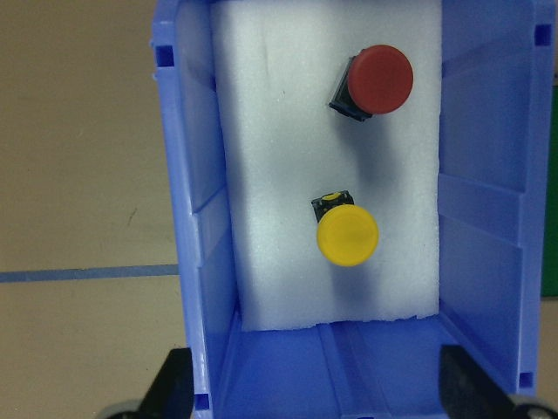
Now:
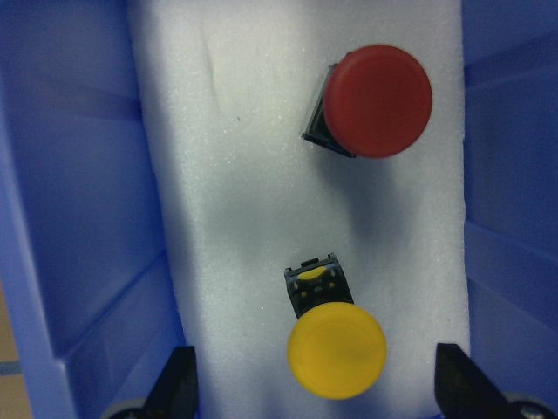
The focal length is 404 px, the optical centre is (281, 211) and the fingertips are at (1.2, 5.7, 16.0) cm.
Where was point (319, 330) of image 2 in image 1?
[337, 220]
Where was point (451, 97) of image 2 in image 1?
[432, 84]
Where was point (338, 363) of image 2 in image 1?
[348, 241]
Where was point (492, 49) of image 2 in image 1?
[458, 52]
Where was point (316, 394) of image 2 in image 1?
[333, 262]
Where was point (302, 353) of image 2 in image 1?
[326, 233]
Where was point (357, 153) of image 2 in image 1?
[367, 113]
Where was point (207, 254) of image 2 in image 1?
[255, 187]
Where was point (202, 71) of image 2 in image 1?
[260, 57]
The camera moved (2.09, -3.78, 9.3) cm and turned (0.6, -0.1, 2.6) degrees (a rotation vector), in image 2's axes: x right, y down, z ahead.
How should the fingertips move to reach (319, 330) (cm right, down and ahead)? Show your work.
Same point in image 1: (337, 220)
Lens distortion: small
With the camera's turn undone = (337, 220) rotated by (-0.6, 0.1, -2.6) degrees = (338, 222)
Shift in y = 222 - 330 = -108 px
Pixels from centre = 222 - 211 = 11 px
Depth = (focal length * move down - pixels from centre * move ahead) / shift = (404 * (-3.78) - 11 * 9.3) / (-108) = (-1527.12 - 102.3) / (-108) = -1629.42 / (-108) = 15.1 cm
Right of the camera = (x - centre x) * depth / focal length = (319 - 281) * 15.1 / 404 = 1.4 cm
Down from the camera = (y - centre y) * depth / focal length = (330 - 211) * 15.1 / 404 = 4.4 cm
Offset = (right, down, depth) - fingertips = (1.4, 4.4, 15.1) - (1.2, 5.7, 16.0) = (0.2, -1.3, -0.9) cm
Would closing now pinch that exact spot? maybe
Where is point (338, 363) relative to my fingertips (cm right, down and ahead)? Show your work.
Same point in image 1: (348, 241)
Lens distortion: small
With the camera's turn undone = (348, 241) rotated by (-0.6, 0.1, -2.6) degrees = (350, 242)
Shift in y = 242 - 363 = -121 px
Pixels from centre = 242 - 211 = 31 px
Depth = (focal length * move down - pixels from centre * move ahead) / shift = (404 * (-3.78) - 31 * 9.3) / (-121) = (-1527.12 - 288.3) / (-121) = -1815.42 / (-121) = 15.0 cm
Right of the camera = (x - centre x) * depth / focal length = (338 - 281) * 15.0 / 404 = 2.1 cm
Down from the camera = (y - centre y) * depth / focal length = (363 - 211) * 15.0 / 404 = 5.6 cm
Offset = (right, down, depth) - fingertips = (2.1, 5.6, 15.0) - (1.2, 5.7, 16.0) = (0.9, -0.1, -1.0) cm
Would closing now pinch that exact spot? yes
